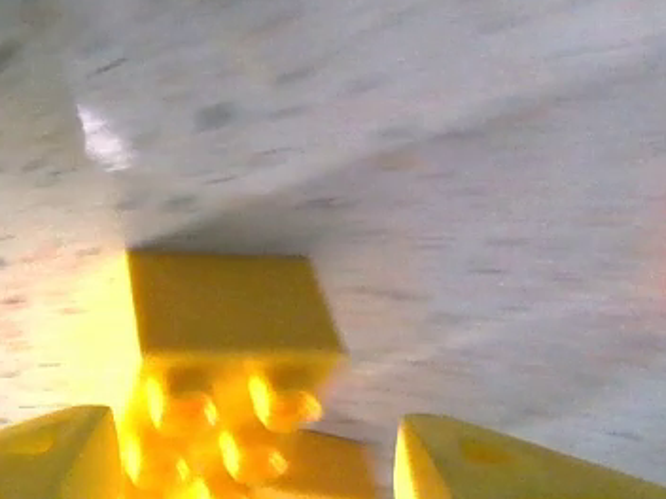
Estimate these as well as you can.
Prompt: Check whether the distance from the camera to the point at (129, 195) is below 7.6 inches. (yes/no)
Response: yes

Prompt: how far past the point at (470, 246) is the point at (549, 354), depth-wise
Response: About 1.6 inches.

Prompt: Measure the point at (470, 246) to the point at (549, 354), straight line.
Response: About 2.0 inches.

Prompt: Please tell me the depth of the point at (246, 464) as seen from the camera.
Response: I'd estimate 4.6 inches.

